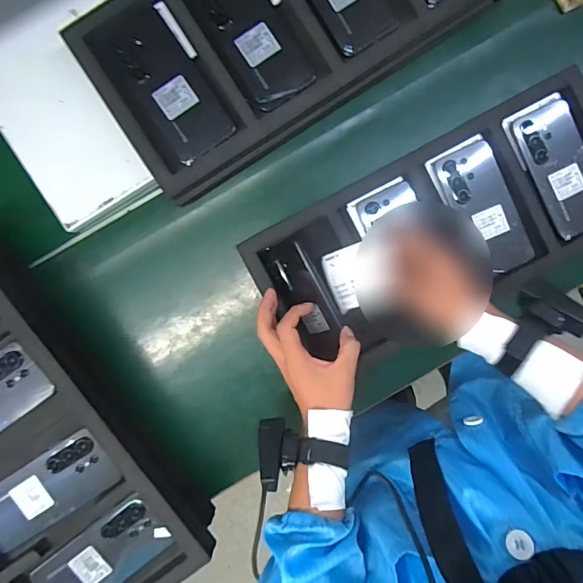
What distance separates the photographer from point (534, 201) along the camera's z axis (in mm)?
534

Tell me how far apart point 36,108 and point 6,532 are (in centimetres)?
51.4

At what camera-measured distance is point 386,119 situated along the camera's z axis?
1.780ft

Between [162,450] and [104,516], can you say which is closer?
[104,516]

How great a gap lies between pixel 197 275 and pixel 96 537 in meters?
0.334

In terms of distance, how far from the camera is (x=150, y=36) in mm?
485

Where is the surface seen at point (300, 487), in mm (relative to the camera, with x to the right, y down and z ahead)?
(11, 202, 458)

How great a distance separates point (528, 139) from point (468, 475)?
41.5 centimetres

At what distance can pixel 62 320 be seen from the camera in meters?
0.532

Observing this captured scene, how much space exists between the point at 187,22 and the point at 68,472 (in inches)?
21.10

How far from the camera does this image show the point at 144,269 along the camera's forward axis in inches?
22.85

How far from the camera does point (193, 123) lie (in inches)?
19.45

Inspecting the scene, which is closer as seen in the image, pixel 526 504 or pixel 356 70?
pixel 526 504

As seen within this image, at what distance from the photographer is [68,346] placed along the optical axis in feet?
1.748

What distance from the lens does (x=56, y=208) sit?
0.563 metres

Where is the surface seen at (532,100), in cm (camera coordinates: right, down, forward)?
(31.3, -24.8, 51.9)

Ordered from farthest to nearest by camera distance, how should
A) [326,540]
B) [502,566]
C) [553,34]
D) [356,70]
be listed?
[553,34]
[356,70]
[326,540]
[502,566]

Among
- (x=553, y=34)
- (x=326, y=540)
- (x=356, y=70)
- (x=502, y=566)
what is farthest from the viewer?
(x=553, y=34)

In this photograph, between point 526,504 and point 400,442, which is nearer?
point 526,504

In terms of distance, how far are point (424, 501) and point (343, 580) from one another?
0.100 metres

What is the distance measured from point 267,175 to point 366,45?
0.644ft

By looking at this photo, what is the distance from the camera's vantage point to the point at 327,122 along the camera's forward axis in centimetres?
54.3

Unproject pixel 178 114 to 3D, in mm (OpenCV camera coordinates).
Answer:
(-129, -206, 492)
